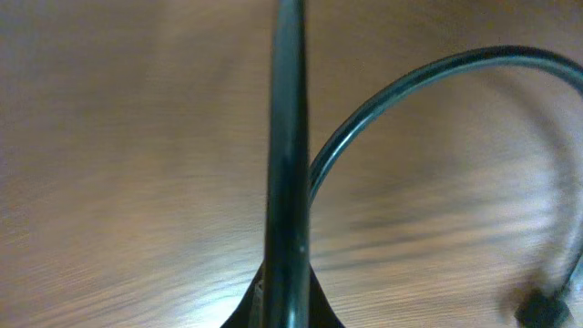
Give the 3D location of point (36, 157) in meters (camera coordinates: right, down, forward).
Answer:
(-0.193, -0.006, 0.220)

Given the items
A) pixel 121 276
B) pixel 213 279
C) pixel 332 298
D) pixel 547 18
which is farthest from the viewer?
pixel 121 276

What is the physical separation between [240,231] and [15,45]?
204 millimetres

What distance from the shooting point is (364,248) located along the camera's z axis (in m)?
0.164

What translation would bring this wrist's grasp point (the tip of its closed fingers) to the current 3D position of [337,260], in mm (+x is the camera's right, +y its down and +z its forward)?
(27, 21, 74)

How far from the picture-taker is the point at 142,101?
185 millimetres

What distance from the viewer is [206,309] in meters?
0.204

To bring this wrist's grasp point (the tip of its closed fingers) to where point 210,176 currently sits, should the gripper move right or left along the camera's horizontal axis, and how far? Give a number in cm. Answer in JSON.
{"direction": "left", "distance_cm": 4.9}

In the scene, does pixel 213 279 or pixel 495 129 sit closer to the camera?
pixel 495 129

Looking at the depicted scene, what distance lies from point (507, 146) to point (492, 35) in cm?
5.0

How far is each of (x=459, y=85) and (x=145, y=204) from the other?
0.199 meters

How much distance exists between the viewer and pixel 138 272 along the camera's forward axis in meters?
0.215

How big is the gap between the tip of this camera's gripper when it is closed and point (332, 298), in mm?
95

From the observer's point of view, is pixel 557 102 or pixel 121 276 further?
pixel 121 276

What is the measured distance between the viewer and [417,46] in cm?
13.7

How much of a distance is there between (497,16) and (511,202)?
8.4cm

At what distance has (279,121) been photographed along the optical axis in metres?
0.161

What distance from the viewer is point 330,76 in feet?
0.495

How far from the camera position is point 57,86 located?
7.92 inches

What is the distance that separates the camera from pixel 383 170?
0.501 feet

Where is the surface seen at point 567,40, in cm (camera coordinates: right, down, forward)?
(11.4, -5.2, 12.2)

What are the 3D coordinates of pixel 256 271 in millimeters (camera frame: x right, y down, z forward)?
(-23, 67, 186)

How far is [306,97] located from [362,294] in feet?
0.379

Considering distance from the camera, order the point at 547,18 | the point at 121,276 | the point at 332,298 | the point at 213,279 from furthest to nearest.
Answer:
the point at 121,276 > the point at 213,279 > the point at 332,298 > the point at 547,18

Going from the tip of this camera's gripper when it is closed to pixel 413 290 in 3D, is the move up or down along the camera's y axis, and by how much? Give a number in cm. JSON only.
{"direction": "down", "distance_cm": 3.5}

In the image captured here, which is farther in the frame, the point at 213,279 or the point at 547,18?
the point at 213,279
